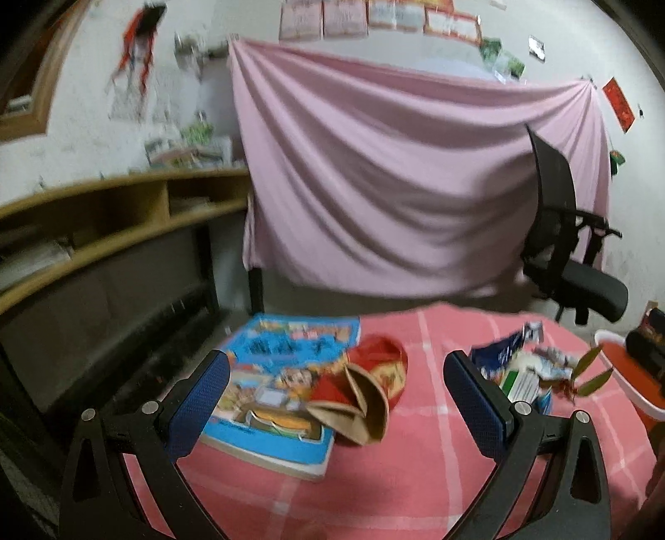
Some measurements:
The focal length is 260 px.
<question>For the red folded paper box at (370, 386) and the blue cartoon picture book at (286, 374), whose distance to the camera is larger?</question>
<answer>The blue cartoon picture book.</answer>
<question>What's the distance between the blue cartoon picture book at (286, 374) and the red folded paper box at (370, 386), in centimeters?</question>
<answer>Roughly 8.6 cm.</answer>
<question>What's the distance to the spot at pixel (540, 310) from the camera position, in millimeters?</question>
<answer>Roughly 1043 mm.</answer>
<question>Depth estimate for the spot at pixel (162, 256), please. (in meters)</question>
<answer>Roughly 0.914 m.</answer>
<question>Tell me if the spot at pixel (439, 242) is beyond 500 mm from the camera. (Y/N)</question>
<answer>Y.</answer>
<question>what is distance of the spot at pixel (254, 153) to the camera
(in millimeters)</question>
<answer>Roughly 859 mm.</answer>
